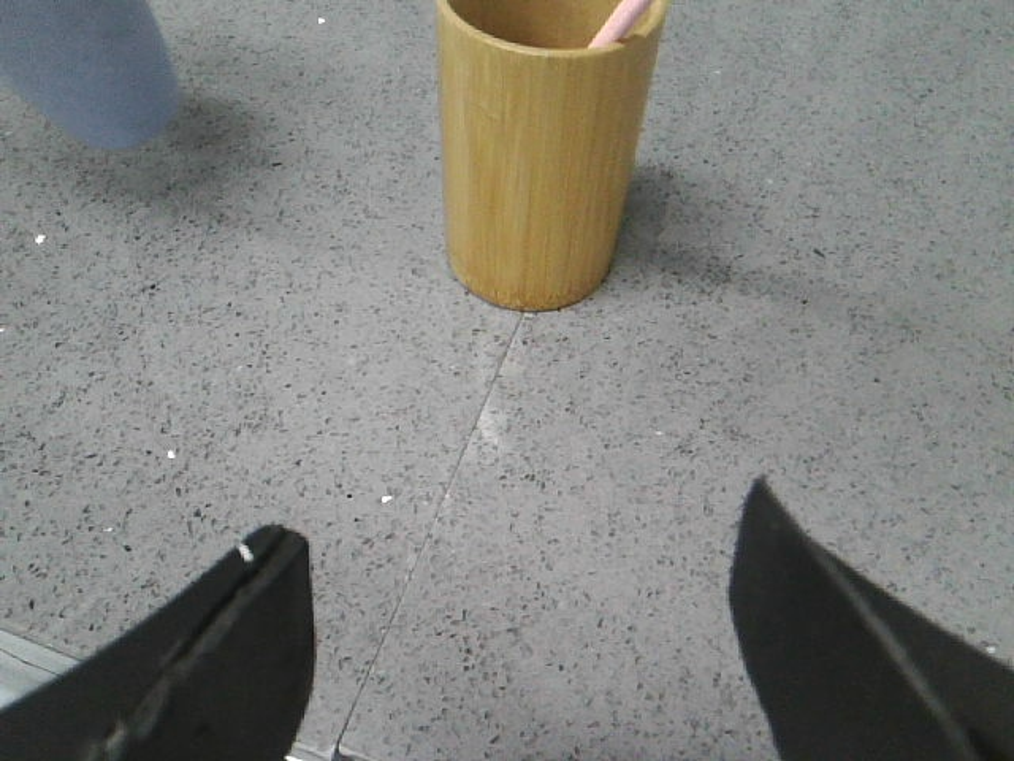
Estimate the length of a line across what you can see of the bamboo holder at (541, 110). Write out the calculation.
Actual size ~ 7.5 cm
Edges: (444, 155), (634, 155)
Size in pixels = 634 - 444 = 190 px
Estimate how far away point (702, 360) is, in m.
0.341
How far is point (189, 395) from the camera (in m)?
0.327
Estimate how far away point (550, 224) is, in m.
0.312
